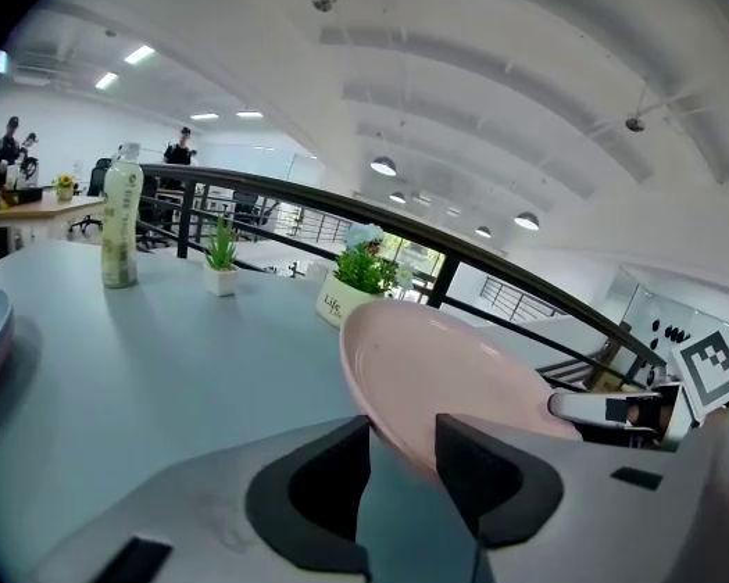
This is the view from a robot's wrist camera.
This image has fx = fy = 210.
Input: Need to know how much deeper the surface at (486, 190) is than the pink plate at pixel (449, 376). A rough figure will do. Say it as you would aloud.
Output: One hundred eighty-one inches.
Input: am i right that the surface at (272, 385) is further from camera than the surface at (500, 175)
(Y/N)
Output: N.
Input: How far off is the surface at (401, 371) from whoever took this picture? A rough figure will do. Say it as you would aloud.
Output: Six inches.
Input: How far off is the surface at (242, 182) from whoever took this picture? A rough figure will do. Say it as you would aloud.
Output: Thirty-four inches.
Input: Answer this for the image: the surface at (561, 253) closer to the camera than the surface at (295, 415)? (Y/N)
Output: N.
